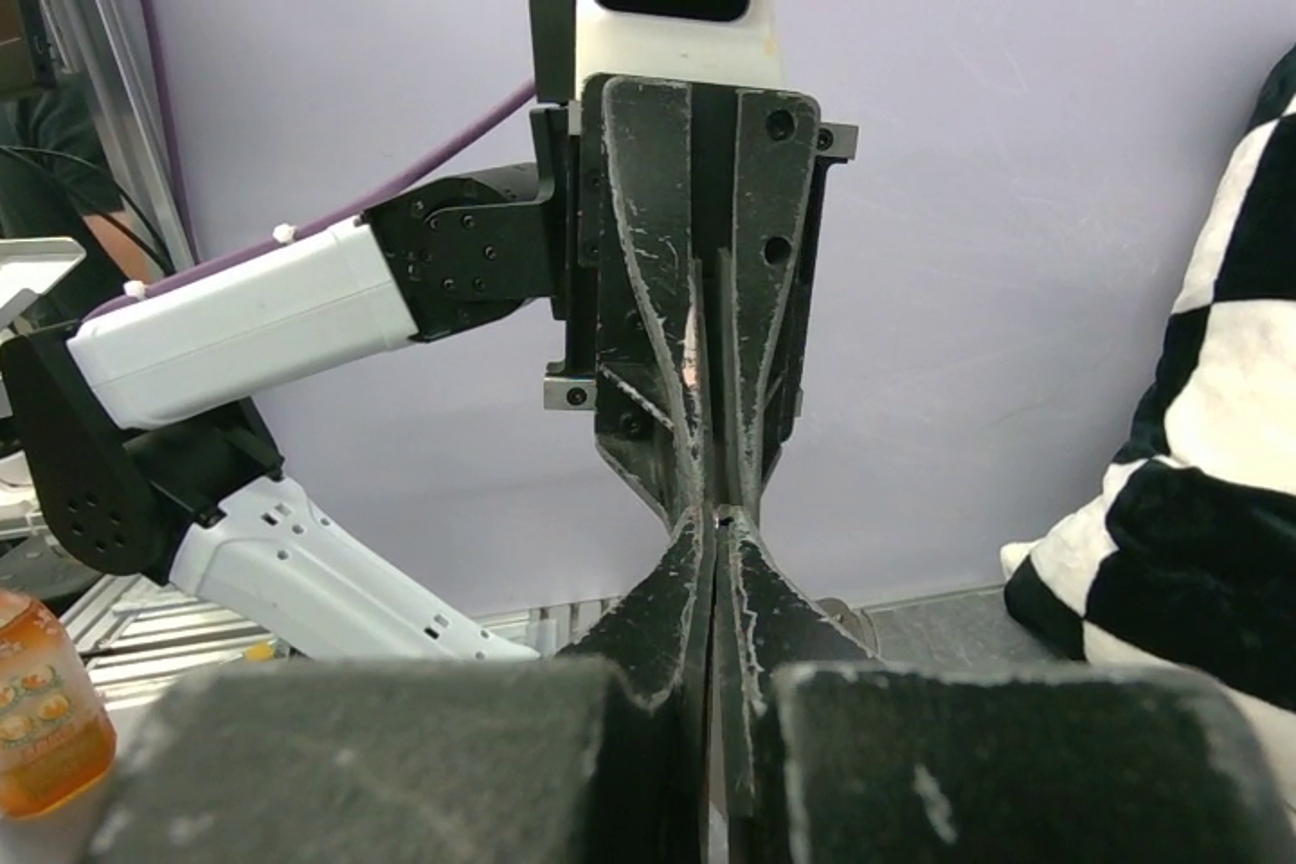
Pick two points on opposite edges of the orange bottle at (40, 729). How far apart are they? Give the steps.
True span ≈ 15.5 cm
Endpoints: (40, 603), (40, 814)
Span in the image = 814 - 603 = 211 px
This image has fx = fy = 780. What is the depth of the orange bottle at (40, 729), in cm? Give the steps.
Depth = focal length × true span / span in the image = 780 × 15.5 / 211 = 57.3 cm
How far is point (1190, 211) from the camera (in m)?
0.715
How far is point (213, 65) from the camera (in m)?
0.560
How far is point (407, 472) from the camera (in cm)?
69.7
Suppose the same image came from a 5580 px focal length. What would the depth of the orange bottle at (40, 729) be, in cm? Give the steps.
Depth = focal length × true span / span in the image = 5580 × 15.5 / 211 = 409.9 cm
